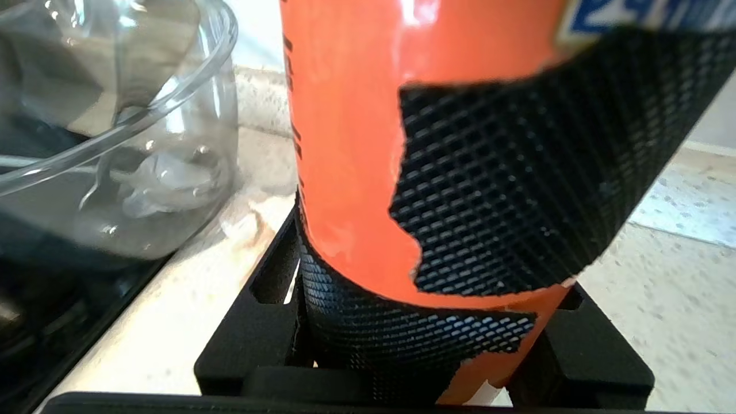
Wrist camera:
pixel <656, 347> compared to pixel <180, 256>, nearer - Pixel <656, 347>
point-to-point distance pixel <656, 347>–pixel <241, 228> - 204 millimetres
pixel <98, 345> observed depth - 178 millimetres
viewer distance to pixel <703, 196> - 195 millimetres
